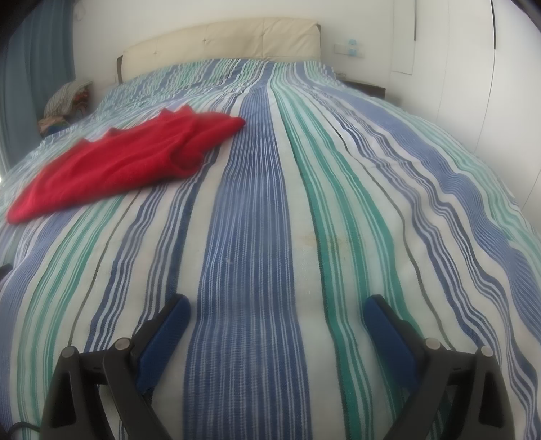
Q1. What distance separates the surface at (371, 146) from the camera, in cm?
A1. 22.0 cm.

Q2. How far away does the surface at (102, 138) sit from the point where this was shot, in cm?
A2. Roughly 31.8 cm from the viewpoint.

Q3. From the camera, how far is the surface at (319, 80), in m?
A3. The depth is 0.829 m.

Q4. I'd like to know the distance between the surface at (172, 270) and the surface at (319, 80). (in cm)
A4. My estimate is 101.0 cm.

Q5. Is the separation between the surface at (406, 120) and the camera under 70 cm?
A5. Yes

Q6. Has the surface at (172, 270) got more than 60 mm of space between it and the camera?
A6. Yes

